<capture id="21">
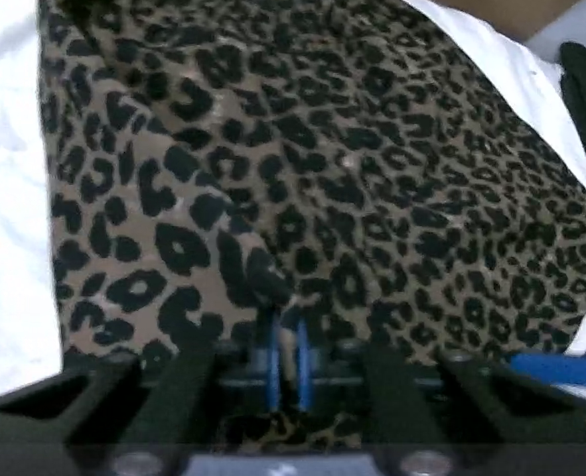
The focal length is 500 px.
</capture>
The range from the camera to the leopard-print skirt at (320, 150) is 32.1 centimetres.
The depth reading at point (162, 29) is 30.8 centimetres.
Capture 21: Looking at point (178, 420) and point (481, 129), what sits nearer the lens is point (178, 420).
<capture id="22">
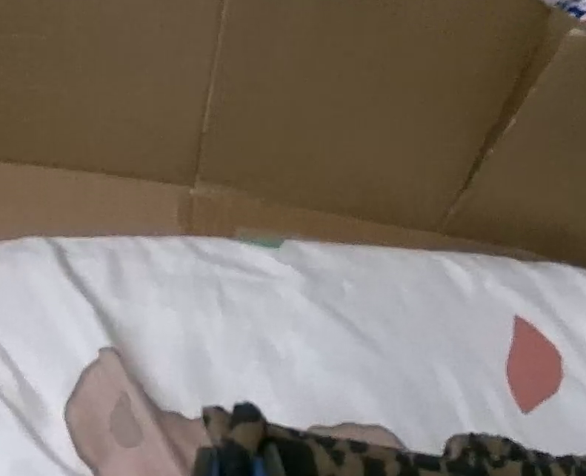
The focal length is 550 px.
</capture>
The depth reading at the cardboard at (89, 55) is 33.4 centimetres.
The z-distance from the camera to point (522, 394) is 32.8 centimetres.
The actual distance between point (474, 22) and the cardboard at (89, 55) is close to 24.8 centimetres.
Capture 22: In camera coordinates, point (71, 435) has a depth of 23.1 centimetres.
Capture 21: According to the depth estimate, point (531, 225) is 38.2 centimetres from the camera.
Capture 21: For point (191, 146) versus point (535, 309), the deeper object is point (535, 309).
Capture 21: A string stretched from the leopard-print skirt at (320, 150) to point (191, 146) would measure 8.5 centimetres.
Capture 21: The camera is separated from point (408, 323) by 30.8 centimetres.
